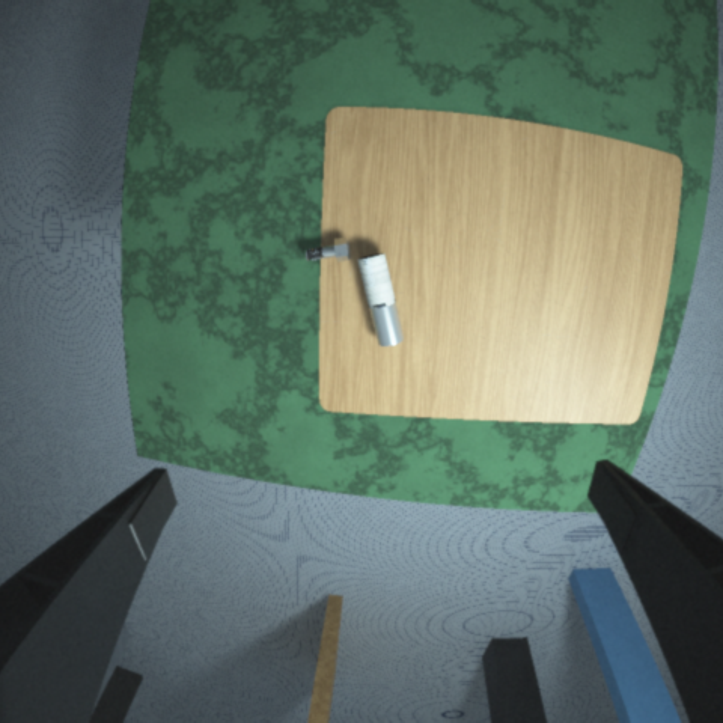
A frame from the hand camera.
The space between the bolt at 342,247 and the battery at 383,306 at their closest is 0.6cm.
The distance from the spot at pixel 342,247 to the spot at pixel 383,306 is 5.4cm.
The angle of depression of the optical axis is 70 deg.
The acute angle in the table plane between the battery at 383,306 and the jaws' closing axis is 78 deg.
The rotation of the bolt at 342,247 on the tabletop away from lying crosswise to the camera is 9 deg.
